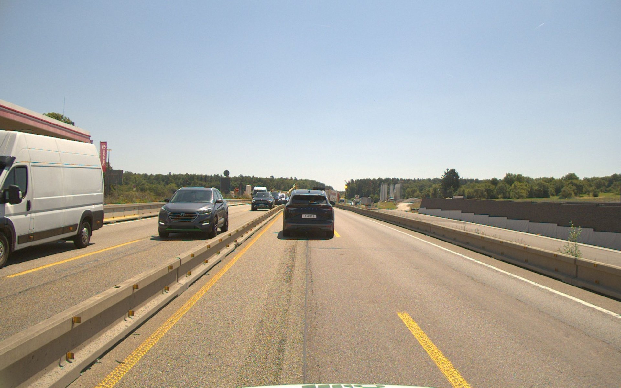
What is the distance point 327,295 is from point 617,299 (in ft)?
15.6

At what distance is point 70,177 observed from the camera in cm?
1301

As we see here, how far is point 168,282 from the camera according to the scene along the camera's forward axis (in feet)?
23.8

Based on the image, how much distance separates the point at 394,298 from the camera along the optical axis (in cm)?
767

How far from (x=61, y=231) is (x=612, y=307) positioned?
11.5 meters

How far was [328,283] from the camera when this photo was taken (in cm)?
892

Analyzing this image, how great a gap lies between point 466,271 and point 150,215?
75.7ft

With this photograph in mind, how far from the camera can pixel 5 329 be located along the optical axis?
5642mm

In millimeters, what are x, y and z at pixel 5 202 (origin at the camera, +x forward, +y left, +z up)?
(10214, 6078, -210)

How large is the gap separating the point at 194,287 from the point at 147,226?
51.2 ft

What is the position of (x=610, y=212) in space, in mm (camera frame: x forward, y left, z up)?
(63809, -35989, -2508)

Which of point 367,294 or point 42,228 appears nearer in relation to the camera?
point 367,294

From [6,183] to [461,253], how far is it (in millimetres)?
11386

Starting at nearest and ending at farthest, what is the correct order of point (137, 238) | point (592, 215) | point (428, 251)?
point (428, 251) → point (137, 238) → point (592, 215)

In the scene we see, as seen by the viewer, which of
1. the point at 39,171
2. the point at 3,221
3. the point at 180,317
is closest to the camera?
the point at 180,317

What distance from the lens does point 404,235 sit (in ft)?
68.1

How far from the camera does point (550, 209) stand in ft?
262

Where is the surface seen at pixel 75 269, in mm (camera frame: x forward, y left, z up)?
(10064, 4621, -1454)

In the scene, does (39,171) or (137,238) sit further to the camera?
(137,238)

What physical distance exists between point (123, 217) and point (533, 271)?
66.7 ft

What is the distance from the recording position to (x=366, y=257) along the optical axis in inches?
494

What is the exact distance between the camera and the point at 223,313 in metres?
6.56

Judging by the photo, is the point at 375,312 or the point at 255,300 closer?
the point at 375,312
